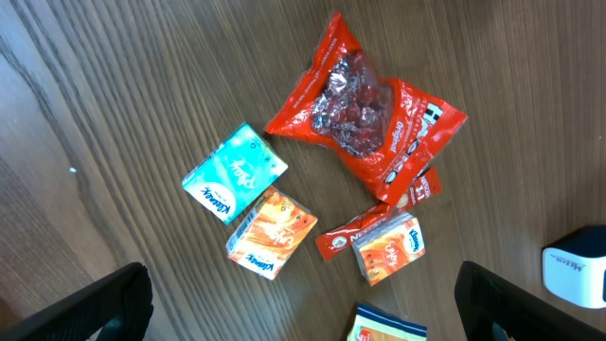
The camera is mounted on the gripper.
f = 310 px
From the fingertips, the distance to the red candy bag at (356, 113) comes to 0.19 m.
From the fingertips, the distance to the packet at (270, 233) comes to 0.18 m.
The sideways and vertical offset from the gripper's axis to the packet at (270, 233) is 0.03 m to the left and 0.10 m down.
